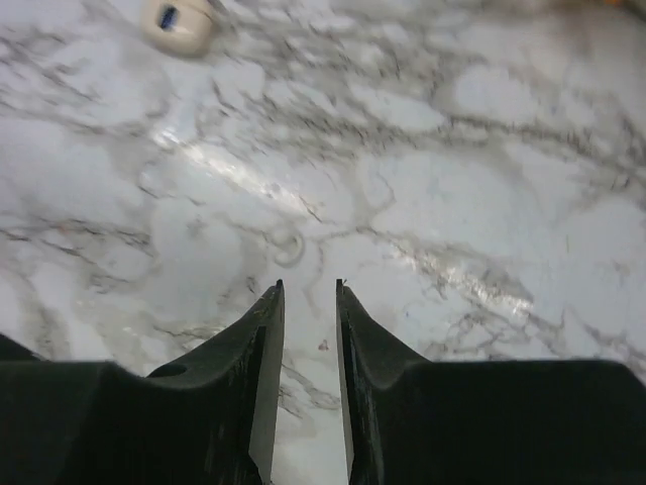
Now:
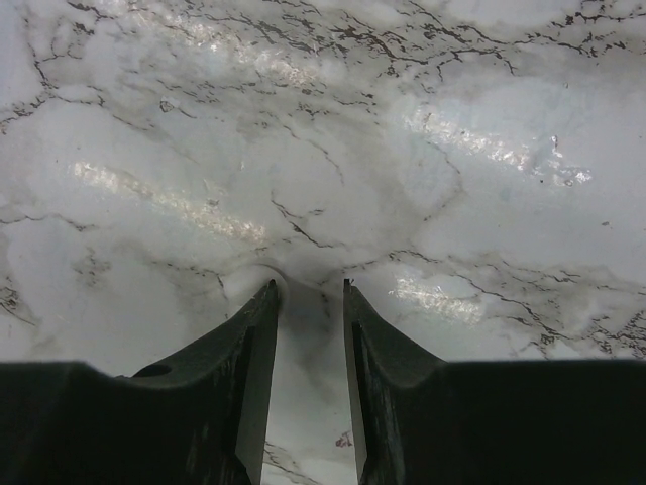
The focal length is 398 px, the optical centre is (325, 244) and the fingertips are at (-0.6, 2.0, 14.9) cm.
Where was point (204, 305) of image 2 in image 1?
[254, 251]
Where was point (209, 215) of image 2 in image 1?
[264, 201]
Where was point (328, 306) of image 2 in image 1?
[322, 256]
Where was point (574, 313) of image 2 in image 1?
[454, 268]
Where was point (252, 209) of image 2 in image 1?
[287, 199]
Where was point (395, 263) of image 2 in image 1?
[359, 234]
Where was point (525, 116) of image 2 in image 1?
[422, 167]
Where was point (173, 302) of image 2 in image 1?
[237, 248]
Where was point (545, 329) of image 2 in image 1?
[439, 277]
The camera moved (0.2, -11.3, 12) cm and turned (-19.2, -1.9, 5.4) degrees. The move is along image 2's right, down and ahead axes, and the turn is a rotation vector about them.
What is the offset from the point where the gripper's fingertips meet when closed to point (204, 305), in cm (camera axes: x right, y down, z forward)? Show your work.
Same point in image 1: (254, 251)
Lens distortion: small
Without the rotation = (254, 251) rotated by (19.2, 1.9, -5.4) degrees = (259, 120)
Disparity in y = 120 - 305 = -185 px
Pixels from centre = 120 - 244 = -124 px
Depth = (focal length · move down - pixels from centre · move ahead) / disparity = (398 · (-11.3) - (-124) · 12) / (-185) = (-4497.4 - (-1488)) / (-185) = -3009.4 / (-185) = 16.3 cm
Right of the camera = (x - centre x) · depth / focal length = (204 - 325) · 16.3 / 398 = -5.0 cm
Down from the camera = (y - centre y) · depth / focal length = (305 - 244) · 16.3 / 398 = 2.5 cm
From the fingertips = (right, down, depth) - fingertips = (-5.0, 2.5, 16.3) - (-0.6, 2.0, 14.9) = (-4.4, 0.5, 1.4) cm
Between the fingers? maybe
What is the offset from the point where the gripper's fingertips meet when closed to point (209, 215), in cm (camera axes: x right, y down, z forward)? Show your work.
Same point in image 1: (264, 201)
Lens distortion: small
Without the rotation = (264, 201) rotated by (19.2, 1.9, -5.4) degrees = (261, 62)
Disparity in y = 62 - 215 = -153 px
Pixels from centre = 62 - 244 = -182 px
Depth = (focal length · move down - pixels from centre · move ahead) / disparity = (398 · (-11.3) - (-182) · 12) / (-153) = (-4497.4 - (-2184)) / (-153) = -2313.4 / (-153) = 15.1 cm
Right of the camera = (x - centre x) · depth / focal length = (209 - 325) · 15.1 / 398 = -4.4 cm
Down from the camera = (y - centre y) · depth / focal length = (215 - 244) · 15.1 / 398 = -1.1 cm
From the fingertips = (right, down, depth) - fingertips = (-4.4, -1.1, 15.1) - (-0.6, 2.0, 14.9) = (-3.8, -3.1, 0.2) cm
Between the fingers? no
